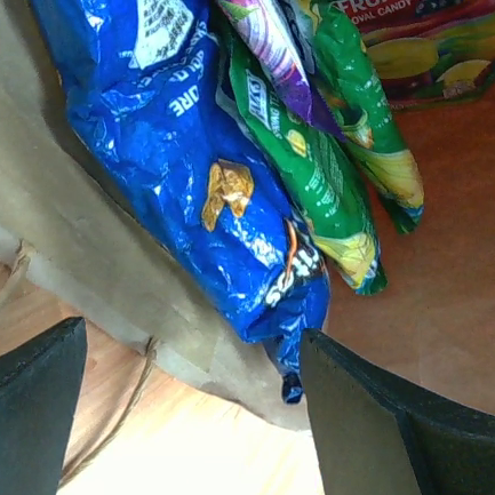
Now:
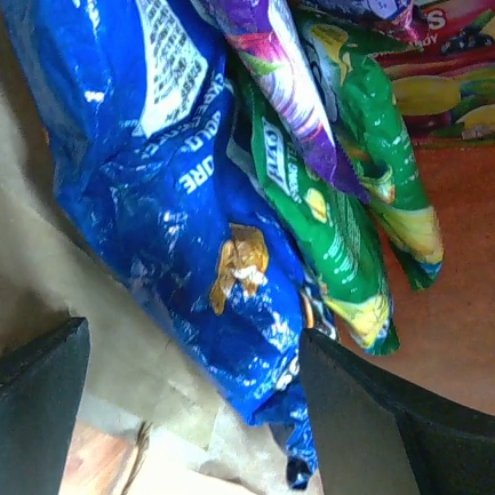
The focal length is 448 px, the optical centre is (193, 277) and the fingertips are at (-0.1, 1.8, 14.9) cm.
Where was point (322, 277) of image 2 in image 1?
[307, 211]
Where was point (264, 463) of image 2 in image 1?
[263, 390]
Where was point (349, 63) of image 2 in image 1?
[318, 13]
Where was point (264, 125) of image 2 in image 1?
[248, 75]
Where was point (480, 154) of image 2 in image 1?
[462, 112]
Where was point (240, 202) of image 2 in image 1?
[229, 143]
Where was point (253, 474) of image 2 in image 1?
[252, 398]
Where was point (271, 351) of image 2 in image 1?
[259, 267]
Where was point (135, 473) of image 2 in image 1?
[144, 379]
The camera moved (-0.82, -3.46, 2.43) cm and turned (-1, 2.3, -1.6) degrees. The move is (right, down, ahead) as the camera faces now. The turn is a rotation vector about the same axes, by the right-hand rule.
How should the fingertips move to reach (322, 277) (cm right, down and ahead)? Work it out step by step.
Same point in image 1: (307, 211)
Lens distortion: small
Corrected for the turn = (307, 211) rotated by (1, -2.3, 1.6) degrees = (290, 207)
Parallax in y = 207 - 277 = -70 px
Pixels from centre = 207 - 277 = -70 px
Depth = (focal length * move down - pixels from centre * move ahead) / parallax = (448 * (-3.46) - (-70) * 2.43) / (-70) = (-1550.08 - (-170.1)) / (-70) = -1379.98 / (-70) = 19.7 cm
Right of the camera = (x - centre x) * depth / focal length = (322 - 193) * 19.7 / 448 = 5.7 cm
Down from the camera = (y - centre y) * depth / focal length = (277 - 277) * 19.7 / 448 = 0.0 cm
From the fingertips = (right, down, depth) - fingertips = (5.7, 0.0, 19.7) - (-0.1, 1.8, 14.9) = (5.8, -1.8, 4.8) cm
Would closing now pinch that exact spot? no
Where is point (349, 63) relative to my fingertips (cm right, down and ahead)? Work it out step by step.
Same point in image 1: (318, 13)
Lens distortion: small
Corrected for the turn = (318, 13) rotated by (1, -2.3, 1.6) degrees = (307, 9)
Parallax in y = 9 - 63 = -54 px
Pixels from centre = 9 - 277 = -268 px
Depth = (focal length * move down - pixels from centre * move ahead) / parallax = (448 * (-3.46) - (-268) * 2.43) / (-54) = (-1550.08 - (-651.24)) / (-54) = -898.84 / (-54) = 16.6 cm
Right of the camera = (x - centre x) * depth / focal length = (349 - 193) * 16.6 / 448 = 5.8 cm
Down from the camera = (y - centre y) * depth / focal length = (63 - 277) * 16.6 / 448 = -7.9 cm
From the fingertips = (right, down, depth) - fingertips = (5.8, -7.9, 16.6) - (-0.1, 1.8, 14.9) = (5.9, -9.7, 1.7) cm
Would closing now pinch that exact spot? no
